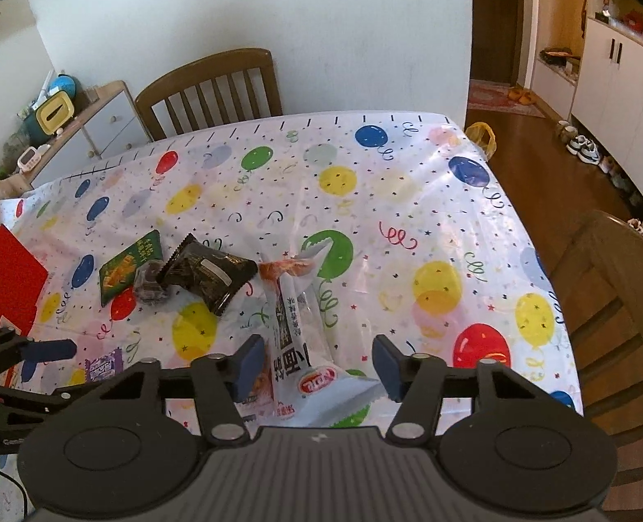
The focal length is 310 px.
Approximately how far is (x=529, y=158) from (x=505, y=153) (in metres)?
0.17

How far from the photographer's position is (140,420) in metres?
0.05

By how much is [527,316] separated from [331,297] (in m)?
0.15

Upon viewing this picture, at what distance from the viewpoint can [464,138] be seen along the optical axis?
0.33 metres

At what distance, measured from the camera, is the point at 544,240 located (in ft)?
3.68

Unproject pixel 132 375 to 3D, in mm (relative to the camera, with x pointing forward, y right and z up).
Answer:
(73, -56, -33)

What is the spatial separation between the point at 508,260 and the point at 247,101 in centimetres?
93.0

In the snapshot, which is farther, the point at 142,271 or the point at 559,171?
the point at 559,171

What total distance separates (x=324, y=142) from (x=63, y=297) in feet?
1.23

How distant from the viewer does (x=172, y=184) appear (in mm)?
359

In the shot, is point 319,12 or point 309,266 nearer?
point 309,266

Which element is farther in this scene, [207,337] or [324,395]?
[207,337]

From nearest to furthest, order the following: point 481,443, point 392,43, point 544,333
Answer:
point 481,443 < point 544,333 < point 392,43

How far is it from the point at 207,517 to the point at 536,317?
236 millimetres

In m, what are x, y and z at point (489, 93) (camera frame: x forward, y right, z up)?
(1.963, 1.375, 1.379)

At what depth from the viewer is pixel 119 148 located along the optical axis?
91.1cm

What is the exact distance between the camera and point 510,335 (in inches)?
7.22

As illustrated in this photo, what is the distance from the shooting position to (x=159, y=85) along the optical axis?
730 millimetres

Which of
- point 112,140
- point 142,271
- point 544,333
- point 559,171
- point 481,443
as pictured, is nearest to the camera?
point 481,443

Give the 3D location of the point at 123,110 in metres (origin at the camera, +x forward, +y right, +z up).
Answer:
(0.903, -0.762, 0.591)

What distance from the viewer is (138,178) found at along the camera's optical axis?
0.39 m

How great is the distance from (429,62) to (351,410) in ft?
3.53

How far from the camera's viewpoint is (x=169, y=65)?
2.790 ft
